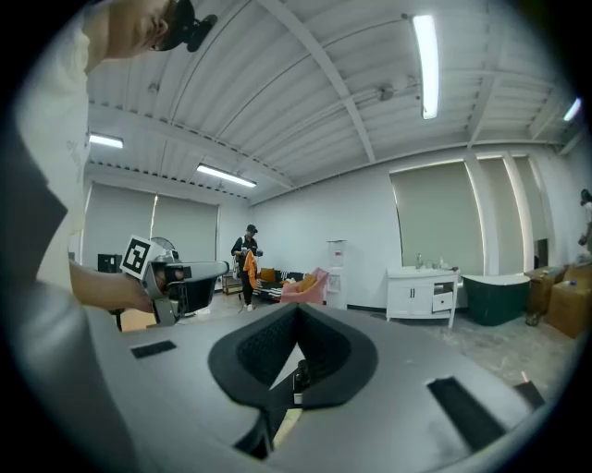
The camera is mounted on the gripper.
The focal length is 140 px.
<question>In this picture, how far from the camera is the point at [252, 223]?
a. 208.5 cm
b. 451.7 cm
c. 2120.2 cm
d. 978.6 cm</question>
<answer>b.</answer>
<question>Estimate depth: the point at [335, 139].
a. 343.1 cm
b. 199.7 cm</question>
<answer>b.</answer>
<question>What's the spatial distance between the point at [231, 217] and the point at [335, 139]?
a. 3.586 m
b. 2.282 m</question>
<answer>a.</answer>
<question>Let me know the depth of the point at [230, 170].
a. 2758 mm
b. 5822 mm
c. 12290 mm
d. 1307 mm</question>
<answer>a.</answer>
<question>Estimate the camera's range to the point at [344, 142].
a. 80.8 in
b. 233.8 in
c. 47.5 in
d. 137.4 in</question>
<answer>a.</answer>
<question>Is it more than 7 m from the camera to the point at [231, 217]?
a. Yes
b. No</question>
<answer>b.</answer>
